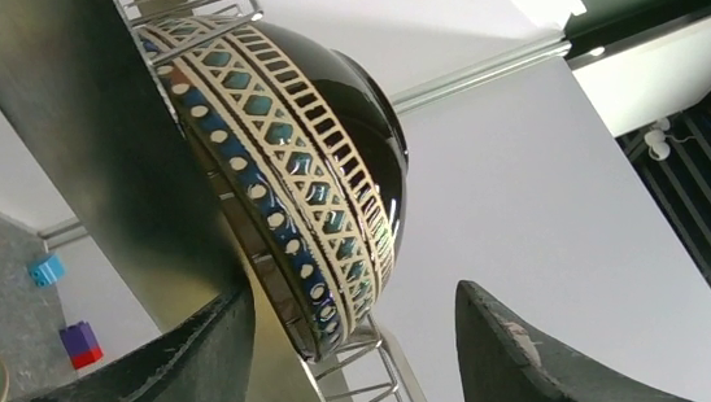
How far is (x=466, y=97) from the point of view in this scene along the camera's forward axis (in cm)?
98.7

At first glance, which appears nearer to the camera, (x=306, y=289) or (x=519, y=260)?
(x=306, y=289)

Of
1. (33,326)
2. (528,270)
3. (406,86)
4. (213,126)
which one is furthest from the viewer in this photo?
(406,86)

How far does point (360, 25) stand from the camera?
78.6 cm

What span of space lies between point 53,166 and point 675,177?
2.907 metres

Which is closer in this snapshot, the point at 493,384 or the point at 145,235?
the point at 493,384

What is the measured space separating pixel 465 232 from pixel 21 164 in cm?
64.2

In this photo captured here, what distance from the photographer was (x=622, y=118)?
198.3cm

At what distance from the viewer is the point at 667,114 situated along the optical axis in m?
2.212

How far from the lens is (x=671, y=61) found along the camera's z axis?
5.393 ft

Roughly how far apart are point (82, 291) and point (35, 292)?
0.323 ft

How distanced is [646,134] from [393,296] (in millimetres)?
2122

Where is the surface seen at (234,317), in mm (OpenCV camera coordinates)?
(-26, 25, 121)

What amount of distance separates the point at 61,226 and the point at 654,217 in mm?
960

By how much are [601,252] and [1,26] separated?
91.7 cm

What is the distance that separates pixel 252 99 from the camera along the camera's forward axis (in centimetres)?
12.9

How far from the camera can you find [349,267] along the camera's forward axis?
13.9 centimetres

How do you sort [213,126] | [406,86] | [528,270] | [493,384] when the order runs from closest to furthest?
1. [493,384]
2. [213,126]
3. [528,270]
4. [406,86]

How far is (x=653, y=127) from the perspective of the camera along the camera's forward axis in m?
2.478

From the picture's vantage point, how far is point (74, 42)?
107 millimetres

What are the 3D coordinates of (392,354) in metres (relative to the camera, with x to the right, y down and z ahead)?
(0.028, 0.119, 0.427)

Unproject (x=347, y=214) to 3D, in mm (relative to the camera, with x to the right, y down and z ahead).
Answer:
(-2, 3, 135)

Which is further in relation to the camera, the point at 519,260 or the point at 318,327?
the point at 519,260
